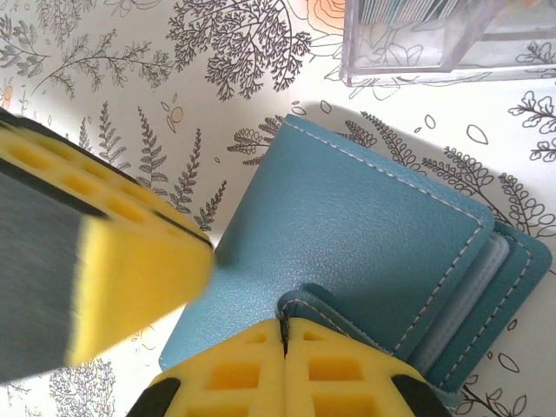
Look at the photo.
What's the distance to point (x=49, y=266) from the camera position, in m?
0.068 m
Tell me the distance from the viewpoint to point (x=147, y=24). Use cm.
16.9 cm
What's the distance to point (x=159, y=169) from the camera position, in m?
0.155 m
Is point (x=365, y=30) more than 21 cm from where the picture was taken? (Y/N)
N
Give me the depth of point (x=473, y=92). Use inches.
3.7 in
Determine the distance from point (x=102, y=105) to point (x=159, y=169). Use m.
0.061 m
